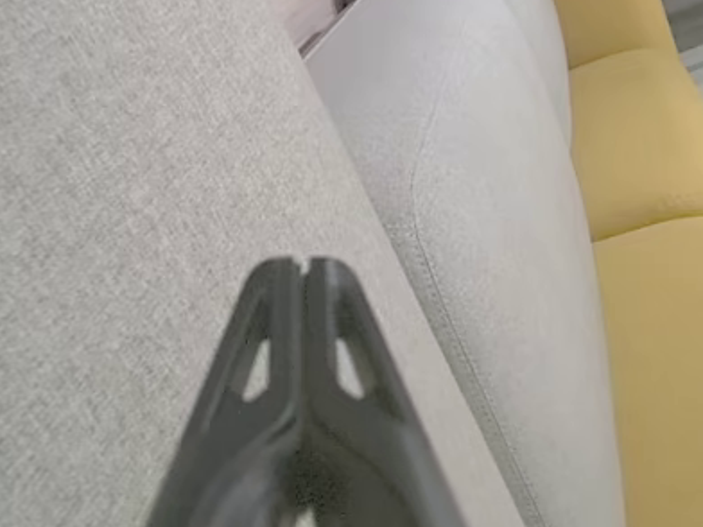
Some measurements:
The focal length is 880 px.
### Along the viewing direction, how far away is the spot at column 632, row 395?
Roughly 50.9 inches from the viewpoint.

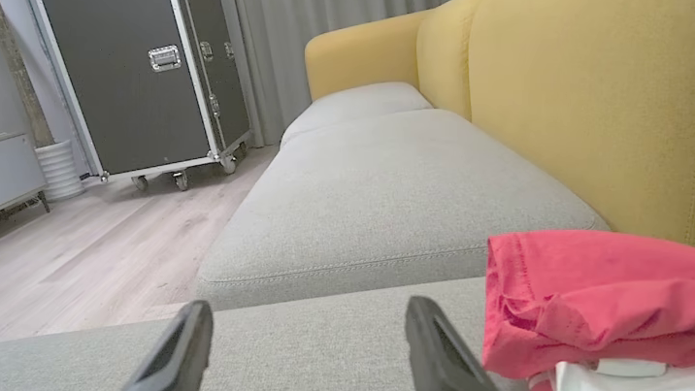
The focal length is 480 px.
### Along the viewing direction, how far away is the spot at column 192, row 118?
Roughly 101.8 inches from the viewpoint.

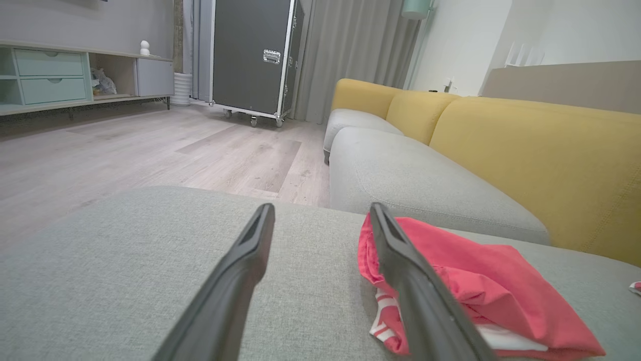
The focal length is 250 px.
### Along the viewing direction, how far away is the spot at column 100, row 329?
Roughly 6.7 inches from the viewpoint.

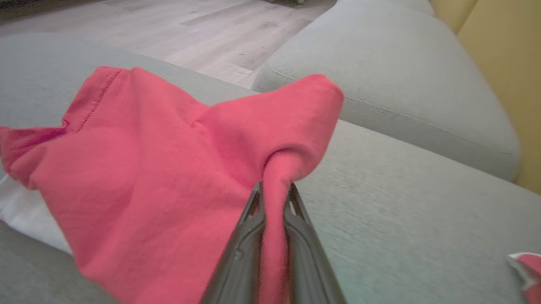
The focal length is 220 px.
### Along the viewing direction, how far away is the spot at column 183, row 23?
Roughly 60.8 inches from the viewpoint.

